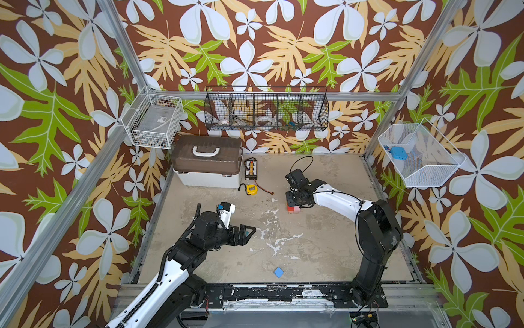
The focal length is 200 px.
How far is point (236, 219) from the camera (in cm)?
96.5
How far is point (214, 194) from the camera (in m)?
1.053
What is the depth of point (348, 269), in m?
0.817
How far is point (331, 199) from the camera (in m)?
0.606
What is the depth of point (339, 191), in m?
0.614
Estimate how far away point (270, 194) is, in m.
1.052
